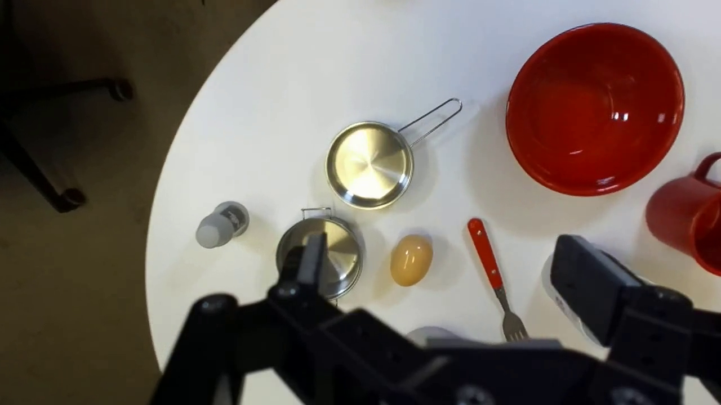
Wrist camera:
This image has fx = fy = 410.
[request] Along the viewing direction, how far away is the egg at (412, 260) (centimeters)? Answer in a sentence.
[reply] The egg at (412, 260) lies at roughly 48.7 centimeters from the camera.
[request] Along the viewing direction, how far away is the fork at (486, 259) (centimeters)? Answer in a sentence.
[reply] The fork at (486, 259) lies at roughly 49.2 centimeters from the camera.
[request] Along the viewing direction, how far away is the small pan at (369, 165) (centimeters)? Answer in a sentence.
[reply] The small pan at (369, 165) lies at roughly 49.1 centimeters from the camera.
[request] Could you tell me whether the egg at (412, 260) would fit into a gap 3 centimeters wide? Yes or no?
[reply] no
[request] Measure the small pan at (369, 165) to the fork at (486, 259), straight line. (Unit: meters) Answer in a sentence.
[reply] From the small pan at (369, 165) to the fork at (486, 259) it is 0.179 meters.
